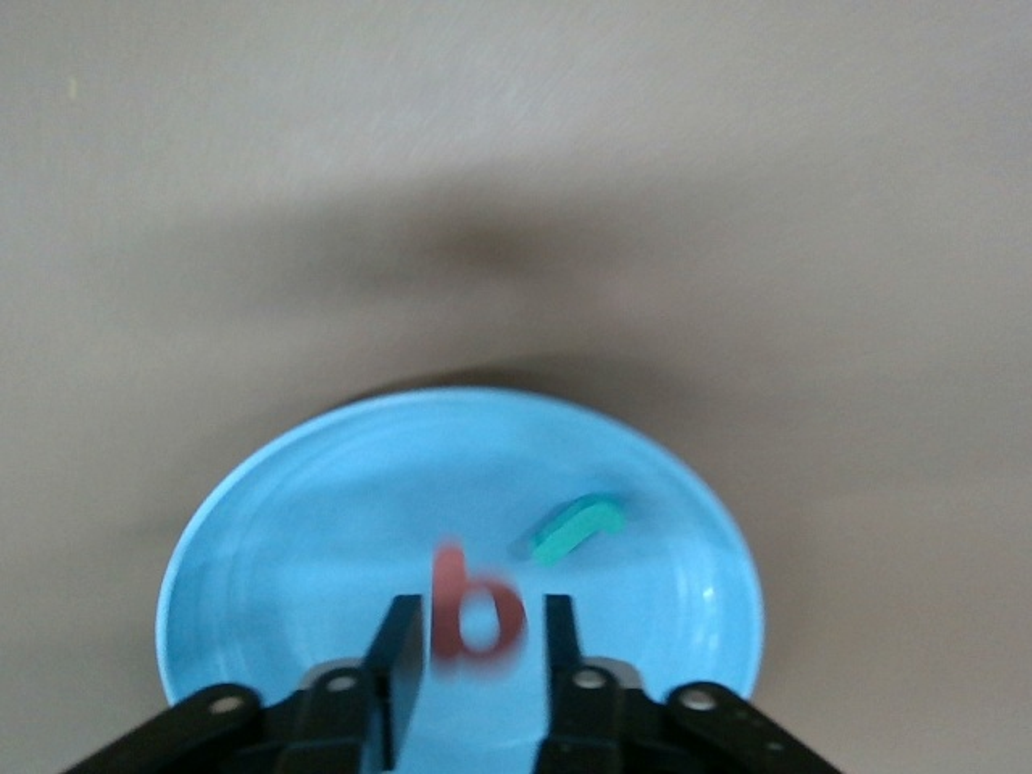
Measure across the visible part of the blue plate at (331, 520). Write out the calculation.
True span ~ 18.4 cm
Edges: (165, 580), (757, 580)
Span in pixels = 757 - 165 = 592 px
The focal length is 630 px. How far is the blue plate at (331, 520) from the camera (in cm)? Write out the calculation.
Depth = focal length * true span / span in pixels = 630 * 18.4 / 592 = 19.6 cm
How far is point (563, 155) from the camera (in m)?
0.18
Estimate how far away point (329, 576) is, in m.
0.21
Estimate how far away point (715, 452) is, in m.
0.21
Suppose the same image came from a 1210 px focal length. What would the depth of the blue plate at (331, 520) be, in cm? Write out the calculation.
Depth = focal length * true span / span in pixels = 1210 * 18.4 / 592 = 37.6 cm
